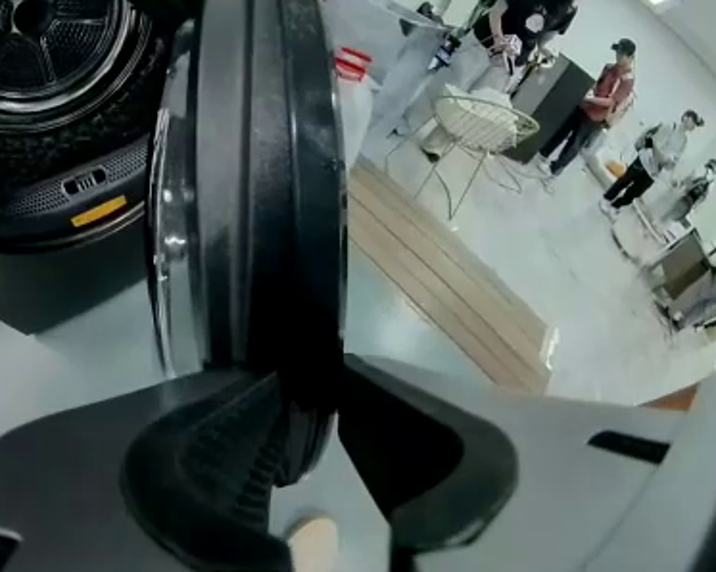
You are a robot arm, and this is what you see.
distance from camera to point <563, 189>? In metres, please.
2.761 metres
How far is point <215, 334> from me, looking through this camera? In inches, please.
3.7 inches
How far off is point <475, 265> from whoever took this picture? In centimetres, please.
144.6 centimetres
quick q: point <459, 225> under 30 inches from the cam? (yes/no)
no
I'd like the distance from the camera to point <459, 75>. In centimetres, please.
139.4 centimetres
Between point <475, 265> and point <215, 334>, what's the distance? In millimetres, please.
1499 millimetres
